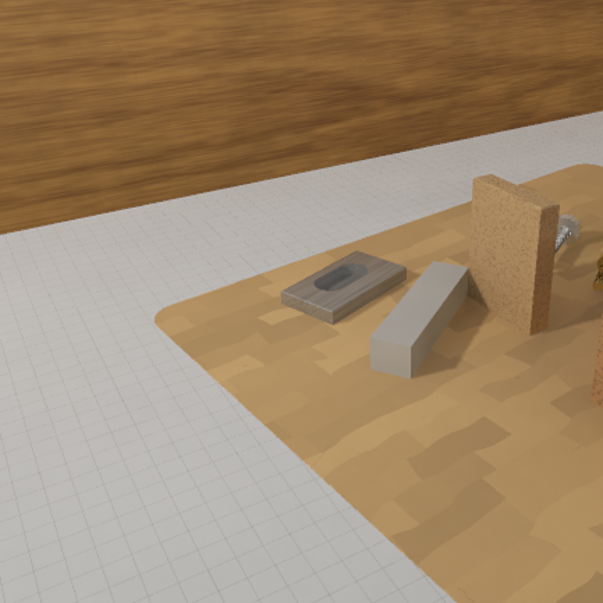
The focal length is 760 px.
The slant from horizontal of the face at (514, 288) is 90 degrees.
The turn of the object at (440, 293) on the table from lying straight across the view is 61 degrees.
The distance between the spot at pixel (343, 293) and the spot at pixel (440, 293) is 2 inches.
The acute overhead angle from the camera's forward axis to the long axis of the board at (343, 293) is 45 degrees.
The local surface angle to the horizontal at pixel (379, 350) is 90 degrees.
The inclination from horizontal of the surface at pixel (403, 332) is 0 degrees.
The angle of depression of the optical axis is 29 degrees.
